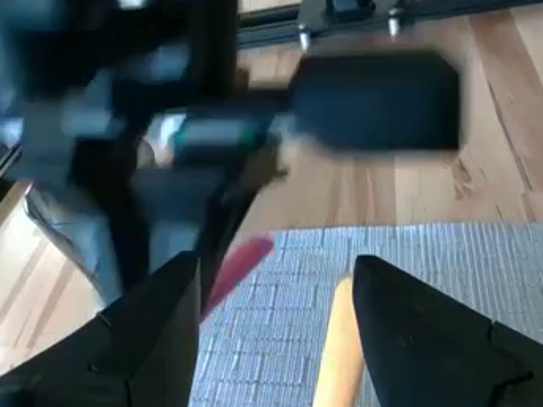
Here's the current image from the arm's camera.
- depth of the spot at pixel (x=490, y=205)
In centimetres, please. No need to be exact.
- It's roughly 42cm from the lens.
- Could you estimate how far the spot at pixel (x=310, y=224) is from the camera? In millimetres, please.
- Roughly 446mm from the viewpoint.
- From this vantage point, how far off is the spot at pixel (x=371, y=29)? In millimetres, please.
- It's 676mm away.
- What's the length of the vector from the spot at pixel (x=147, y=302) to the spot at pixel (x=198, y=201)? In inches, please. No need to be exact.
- My estimate is 3in.
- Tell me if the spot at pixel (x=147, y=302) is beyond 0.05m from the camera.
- yes
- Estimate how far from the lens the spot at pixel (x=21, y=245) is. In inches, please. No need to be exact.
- Approximately 20in.
